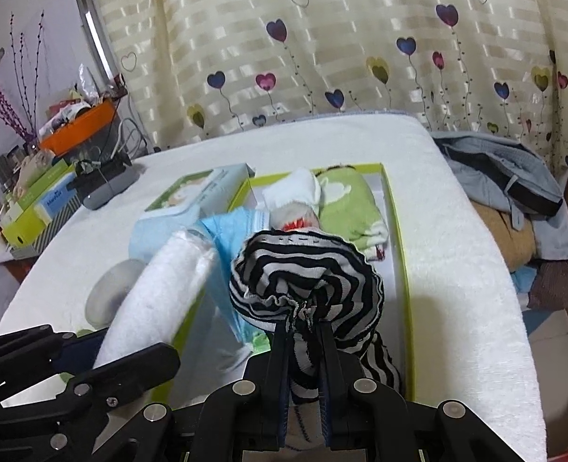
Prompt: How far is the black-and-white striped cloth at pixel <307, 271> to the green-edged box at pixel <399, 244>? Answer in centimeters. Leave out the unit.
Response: 10.2

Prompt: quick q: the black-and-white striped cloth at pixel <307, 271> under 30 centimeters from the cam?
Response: yes

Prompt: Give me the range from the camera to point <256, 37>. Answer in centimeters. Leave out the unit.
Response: 60.2

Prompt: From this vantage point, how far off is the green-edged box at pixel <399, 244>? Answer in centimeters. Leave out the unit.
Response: 19.1

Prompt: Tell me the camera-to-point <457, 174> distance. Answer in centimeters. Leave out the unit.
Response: 52.5

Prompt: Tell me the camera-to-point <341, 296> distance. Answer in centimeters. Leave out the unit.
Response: 12.0

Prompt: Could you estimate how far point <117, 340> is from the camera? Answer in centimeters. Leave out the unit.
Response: 10.6

